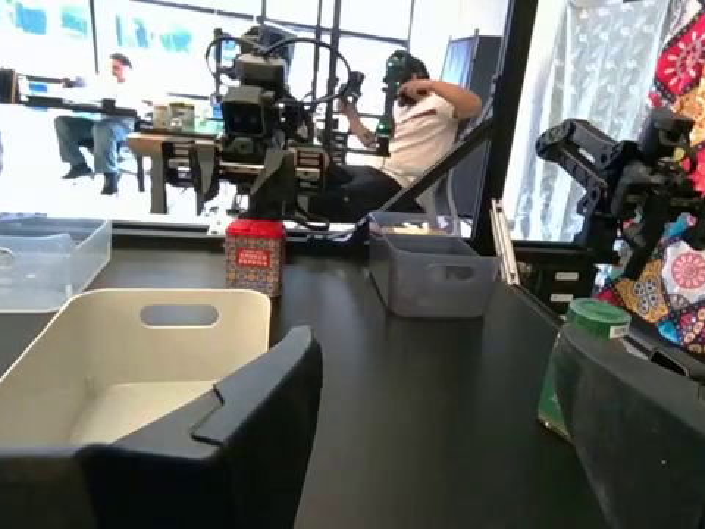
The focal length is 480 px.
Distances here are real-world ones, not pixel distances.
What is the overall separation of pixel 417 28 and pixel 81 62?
1920 millimetres

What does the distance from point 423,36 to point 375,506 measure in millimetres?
2881

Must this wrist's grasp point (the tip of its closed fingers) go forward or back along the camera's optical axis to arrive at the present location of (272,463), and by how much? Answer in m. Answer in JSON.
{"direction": "back", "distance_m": 0.034}

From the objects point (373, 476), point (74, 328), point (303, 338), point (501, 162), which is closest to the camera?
point (303, 338)

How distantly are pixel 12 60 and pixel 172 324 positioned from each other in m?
3.067

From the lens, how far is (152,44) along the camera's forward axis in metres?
2.833

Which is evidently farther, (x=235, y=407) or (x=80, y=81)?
(x=80, y=81)

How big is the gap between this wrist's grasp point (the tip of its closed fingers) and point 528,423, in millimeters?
268

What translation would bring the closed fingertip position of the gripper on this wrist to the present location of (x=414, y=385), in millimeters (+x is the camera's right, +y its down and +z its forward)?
(30, 74, 258)

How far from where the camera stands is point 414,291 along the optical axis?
1.790 ft

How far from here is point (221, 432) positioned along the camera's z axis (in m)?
0.062

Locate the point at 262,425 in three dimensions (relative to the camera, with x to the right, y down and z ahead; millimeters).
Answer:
(-13, 23, 69)

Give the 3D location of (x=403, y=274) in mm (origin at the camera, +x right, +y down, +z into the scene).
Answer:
(58, 11, 537)

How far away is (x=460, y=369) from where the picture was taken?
0.391 meters

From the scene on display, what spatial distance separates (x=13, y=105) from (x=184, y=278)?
2851 mm

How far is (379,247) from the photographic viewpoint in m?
0.594

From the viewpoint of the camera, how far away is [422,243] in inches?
25.18

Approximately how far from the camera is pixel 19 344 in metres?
0.379

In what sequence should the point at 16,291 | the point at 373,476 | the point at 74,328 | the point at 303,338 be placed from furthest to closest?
the point at 16,291 → the point at 74,328 → the point at 373,476 → the point at 303,338

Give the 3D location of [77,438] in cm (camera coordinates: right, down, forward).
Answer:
(-17.6, 11.2, 31.8)

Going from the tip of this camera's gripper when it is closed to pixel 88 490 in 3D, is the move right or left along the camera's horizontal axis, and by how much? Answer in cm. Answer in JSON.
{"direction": "left", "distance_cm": 3.9}

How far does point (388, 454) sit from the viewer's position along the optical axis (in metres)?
0.298

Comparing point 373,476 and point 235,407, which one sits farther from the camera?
point 373,476

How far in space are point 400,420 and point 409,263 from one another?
0.238 metres

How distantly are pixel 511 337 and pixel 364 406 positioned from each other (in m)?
0.184

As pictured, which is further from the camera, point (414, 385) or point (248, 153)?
point (248, 153)

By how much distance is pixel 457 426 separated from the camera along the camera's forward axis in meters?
0.326
